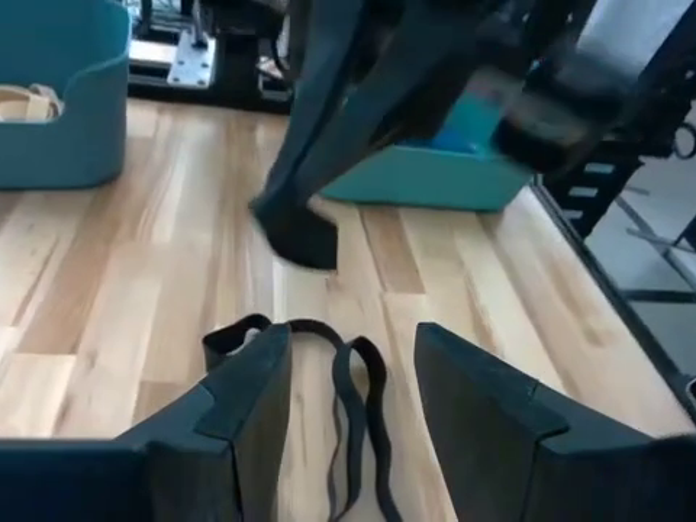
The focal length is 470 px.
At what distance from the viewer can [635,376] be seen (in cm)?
39.2

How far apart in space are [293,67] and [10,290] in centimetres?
27.4

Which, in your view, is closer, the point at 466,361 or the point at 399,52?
the point at 466,361

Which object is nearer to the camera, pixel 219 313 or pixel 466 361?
pixel 466 361

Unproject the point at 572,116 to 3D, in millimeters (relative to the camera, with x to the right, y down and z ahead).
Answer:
(82, -53, 179)

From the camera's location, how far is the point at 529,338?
0.398 m

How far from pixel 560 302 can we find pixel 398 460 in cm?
23.5

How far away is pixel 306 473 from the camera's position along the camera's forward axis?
0.903 ft

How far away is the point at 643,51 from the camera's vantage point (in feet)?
0.527

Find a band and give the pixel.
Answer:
(335, 369)

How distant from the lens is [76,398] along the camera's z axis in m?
0.276

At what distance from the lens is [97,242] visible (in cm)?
37.4

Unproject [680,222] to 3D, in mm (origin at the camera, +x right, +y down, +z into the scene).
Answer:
(1642, -189, 2422)

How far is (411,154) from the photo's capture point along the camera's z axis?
0.439m

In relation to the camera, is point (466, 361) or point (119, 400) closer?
point (466, 361)

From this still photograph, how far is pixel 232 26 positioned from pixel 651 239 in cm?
231.4

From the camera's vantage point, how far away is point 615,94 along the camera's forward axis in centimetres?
16.5

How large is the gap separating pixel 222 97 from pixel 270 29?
99 mm
